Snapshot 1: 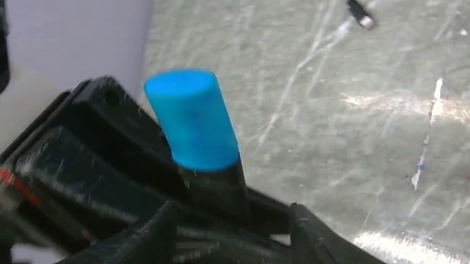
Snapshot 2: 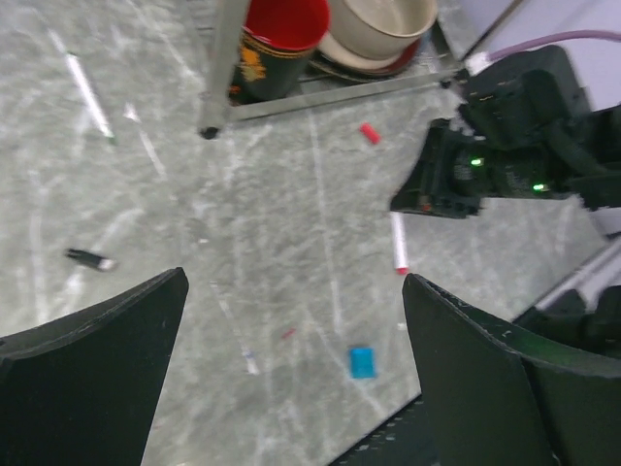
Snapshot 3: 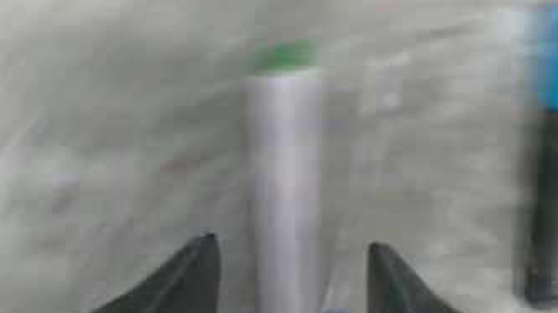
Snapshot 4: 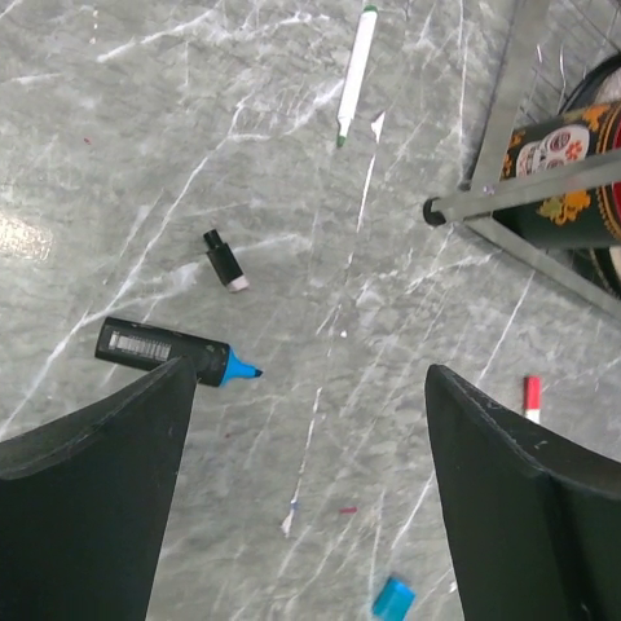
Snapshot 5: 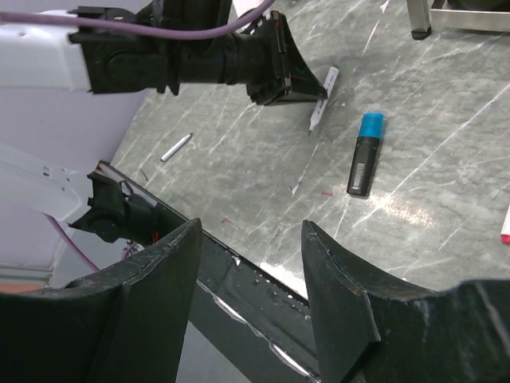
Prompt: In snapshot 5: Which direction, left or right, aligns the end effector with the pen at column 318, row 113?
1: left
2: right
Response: 2

